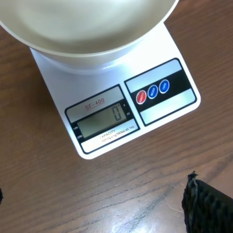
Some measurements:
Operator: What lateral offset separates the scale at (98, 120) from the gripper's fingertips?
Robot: 0.6 cm right
